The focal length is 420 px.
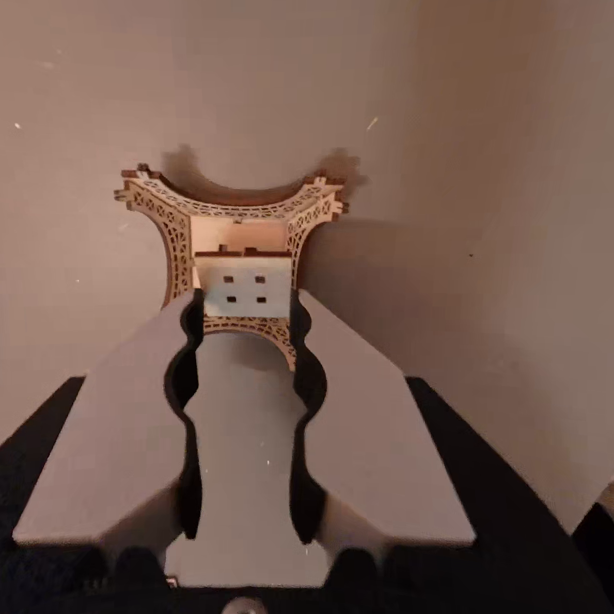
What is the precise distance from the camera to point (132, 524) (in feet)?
0.194

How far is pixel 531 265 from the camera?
0.592ft

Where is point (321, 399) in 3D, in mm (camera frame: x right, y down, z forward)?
(2, 21, 92)

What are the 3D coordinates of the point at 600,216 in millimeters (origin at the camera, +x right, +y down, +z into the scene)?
(105, -32, 175)

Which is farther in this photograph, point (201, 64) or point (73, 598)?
point (201, 64)

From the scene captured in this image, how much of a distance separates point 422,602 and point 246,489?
0.179 m

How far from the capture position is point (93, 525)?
58 mm

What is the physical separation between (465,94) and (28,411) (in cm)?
22.8

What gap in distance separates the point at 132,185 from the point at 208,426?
0.119m

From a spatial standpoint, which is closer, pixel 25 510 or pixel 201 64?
pixel 25 510

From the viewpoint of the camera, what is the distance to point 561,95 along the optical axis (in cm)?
15.8

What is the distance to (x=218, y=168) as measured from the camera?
0.508 feet

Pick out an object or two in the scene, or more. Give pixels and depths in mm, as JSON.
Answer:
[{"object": "small square wooden plate", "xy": [246, 278], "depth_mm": 143}]

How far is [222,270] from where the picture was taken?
13.9 centimetres

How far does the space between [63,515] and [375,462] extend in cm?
5.3

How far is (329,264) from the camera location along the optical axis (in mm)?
173

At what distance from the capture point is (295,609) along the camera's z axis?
49 millimetres
